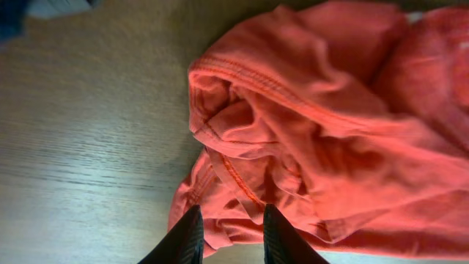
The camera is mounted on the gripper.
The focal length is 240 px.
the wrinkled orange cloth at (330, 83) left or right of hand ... Right
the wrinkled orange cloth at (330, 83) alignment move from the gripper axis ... Right by 0.050 metres, up by 0.041 metres
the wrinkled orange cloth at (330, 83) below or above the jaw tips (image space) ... Above
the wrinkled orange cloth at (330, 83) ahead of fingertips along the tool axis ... 0.050 metres
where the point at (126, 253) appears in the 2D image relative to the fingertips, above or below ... Below
